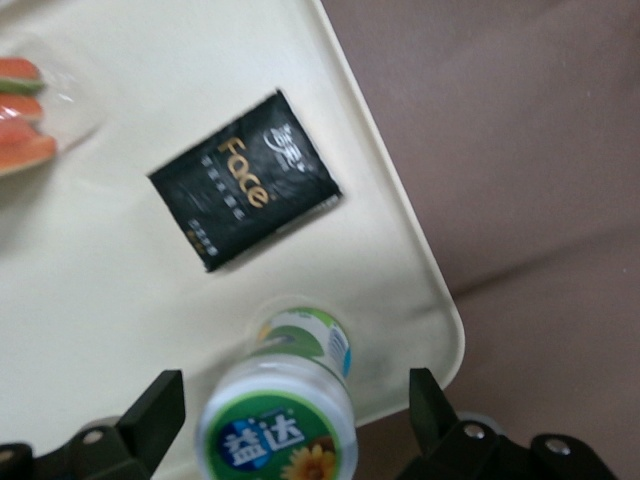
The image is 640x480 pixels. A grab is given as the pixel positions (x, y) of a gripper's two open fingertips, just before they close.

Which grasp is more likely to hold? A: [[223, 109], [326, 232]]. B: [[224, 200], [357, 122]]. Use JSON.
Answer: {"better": "A", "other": "finger_hits_object"}

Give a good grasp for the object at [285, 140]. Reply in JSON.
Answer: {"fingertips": [[212, 117], [293, 251]]}

